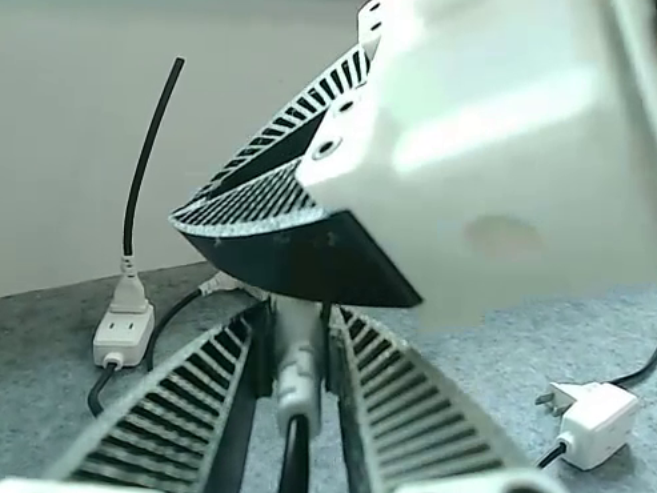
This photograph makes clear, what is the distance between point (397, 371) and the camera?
0.099 meters

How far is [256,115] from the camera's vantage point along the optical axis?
19.67 inches

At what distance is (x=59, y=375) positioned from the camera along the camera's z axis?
0.360 metres

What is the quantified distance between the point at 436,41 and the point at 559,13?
18 mm

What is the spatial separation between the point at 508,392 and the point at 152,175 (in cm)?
30.3

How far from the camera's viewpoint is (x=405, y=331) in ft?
1.451

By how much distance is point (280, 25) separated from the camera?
0.482 m

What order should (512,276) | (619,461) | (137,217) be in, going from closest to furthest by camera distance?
(512,276)
(619,461)
(137,217)

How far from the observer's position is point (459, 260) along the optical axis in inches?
4.14

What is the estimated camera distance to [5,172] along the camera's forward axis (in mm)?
410

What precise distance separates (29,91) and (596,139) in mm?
405

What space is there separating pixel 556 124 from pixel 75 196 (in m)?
0.419

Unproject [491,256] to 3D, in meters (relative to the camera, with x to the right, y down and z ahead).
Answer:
(0.028, 0.002, 0.104)

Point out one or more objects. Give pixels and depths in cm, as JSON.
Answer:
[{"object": "white two-prong plug", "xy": [295, 372], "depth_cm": 11.3}]

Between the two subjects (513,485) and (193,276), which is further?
(193,276)

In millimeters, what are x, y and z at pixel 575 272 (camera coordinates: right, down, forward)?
(41, 4, 102)

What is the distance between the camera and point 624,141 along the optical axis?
0.086 m

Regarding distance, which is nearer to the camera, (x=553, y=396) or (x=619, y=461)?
(x=619, y=461)
